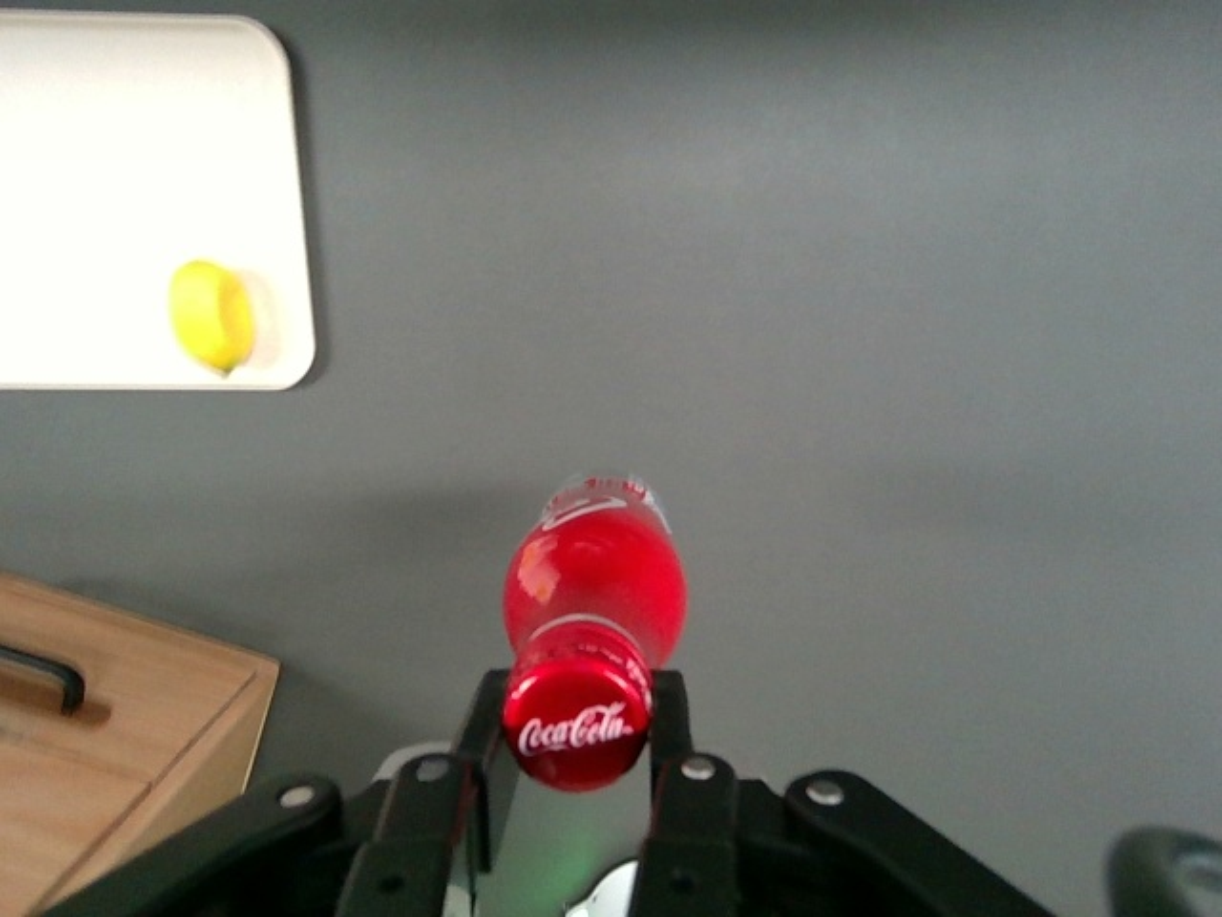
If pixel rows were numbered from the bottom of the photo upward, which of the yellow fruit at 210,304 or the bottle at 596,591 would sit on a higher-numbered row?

The yellow fruit

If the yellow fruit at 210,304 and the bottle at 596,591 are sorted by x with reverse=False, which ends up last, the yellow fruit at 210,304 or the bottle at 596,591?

The bottle

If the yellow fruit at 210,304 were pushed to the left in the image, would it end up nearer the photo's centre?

No

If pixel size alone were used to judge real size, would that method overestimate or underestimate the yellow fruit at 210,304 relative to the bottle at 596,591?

Underestimate

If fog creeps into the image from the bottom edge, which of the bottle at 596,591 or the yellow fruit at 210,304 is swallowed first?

The bottle

